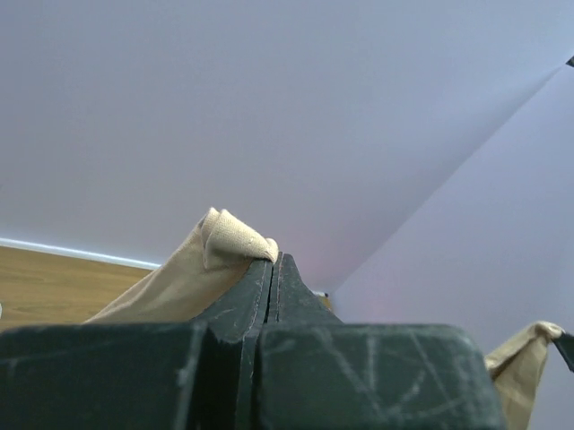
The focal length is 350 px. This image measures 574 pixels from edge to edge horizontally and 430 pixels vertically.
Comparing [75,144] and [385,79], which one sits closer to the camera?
[75,144]

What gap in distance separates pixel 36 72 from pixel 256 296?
62.3 centimetres

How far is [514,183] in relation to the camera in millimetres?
853

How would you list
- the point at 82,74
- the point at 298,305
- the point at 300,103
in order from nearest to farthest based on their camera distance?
the point at 298,305, the point at 82,74, the point at 300,103

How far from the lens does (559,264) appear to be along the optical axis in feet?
2.448

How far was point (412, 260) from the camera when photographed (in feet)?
3.417

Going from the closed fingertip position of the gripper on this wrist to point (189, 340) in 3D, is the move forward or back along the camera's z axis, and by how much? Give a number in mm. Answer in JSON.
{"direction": "back", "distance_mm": 113}

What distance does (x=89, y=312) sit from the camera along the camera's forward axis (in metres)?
0.713

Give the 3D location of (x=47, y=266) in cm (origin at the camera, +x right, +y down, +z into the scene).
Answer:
(-51.1, 9.8, 73.2)

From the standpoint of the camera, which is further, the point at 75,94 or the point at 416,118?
the point at 416,118

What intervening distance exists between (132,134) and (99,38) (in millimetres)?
167

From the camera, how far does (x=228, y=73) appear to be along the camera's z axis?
61.0 centimetres

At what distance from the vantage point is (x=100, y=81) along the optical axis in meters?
0.562

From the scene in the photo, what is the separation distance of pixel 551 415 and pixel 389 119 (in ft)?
2.161

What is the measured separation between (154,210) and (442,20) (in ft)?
2.285

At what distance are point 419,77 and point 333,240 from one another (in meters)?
0.501

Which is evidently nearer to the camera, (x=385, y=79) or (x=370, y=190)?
(x=385, y=79)

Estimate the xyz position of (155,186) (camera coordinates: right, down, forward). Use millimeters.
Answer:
(-281, -70, 736)

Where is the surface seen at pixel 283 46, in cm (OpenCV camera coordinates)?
(-1.0, -30.1, 60.4)

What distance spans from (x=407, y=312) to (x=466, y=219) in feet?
1.024

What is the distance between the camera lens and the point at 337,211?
3.154 feet

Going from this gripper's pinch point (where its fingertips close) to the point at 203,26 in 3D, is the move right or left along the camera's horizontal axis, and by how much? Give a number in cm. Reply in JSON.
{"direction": "left", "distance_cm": 12.9}

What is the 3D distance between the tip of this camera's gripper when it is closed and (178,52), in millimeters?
532

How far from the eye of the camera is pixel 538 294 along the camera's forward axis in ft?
2.514

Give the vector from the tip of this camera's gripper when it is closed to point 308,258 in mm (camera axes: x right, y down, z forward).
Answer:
(66, 101, 927)

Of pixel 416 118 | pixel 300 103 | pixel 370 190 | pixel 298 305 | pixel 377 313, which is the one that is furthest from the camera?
pixel 377 313

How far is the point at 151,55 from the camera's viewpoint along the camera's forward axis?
0.554m
